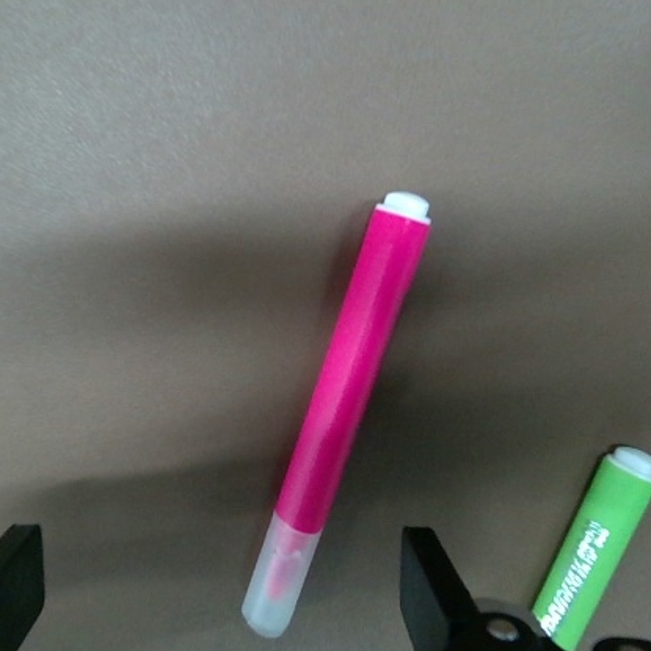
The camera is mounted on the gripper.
how much do i slide the jaws over and up or down so they're lined up on the pink marker at 352,370
Answer:
right by 3.3 cm, then up by 4.8 cm
